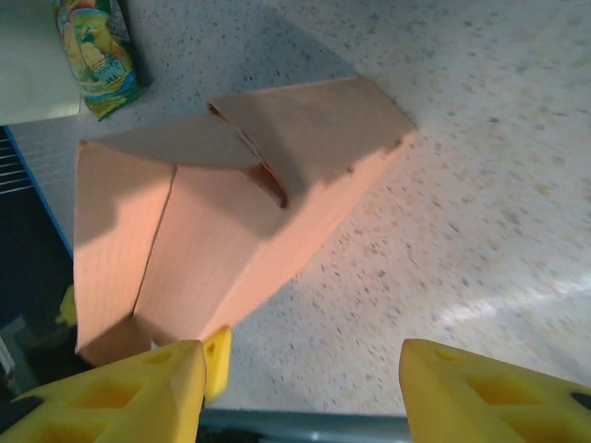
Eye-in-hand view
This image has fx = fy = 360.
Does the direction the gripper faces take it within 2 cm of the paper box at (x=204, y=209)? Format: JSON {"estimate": false}
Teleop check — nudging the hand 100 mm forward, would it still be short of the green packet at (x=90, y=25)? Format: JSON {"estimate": true}
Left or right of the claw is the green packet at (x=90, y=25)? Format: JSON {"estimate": "left"}
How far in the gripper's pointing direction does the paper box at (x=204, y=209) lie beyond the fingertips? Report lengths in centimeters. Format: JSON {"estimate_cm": 4.8}
